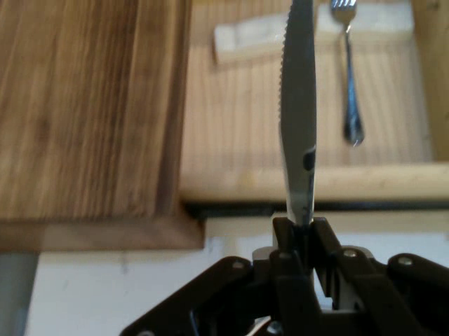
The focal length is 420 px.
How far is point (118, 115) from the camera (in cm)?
37.4
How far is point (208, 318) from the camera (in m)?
0.117
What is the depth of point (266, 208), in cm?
38.8
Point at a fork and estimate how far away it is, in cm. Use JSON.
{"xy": [354, 136], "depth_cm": 44.8}
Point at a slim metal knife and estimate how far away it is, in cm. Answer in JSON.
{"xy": [298, 87], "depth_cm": 14.6}
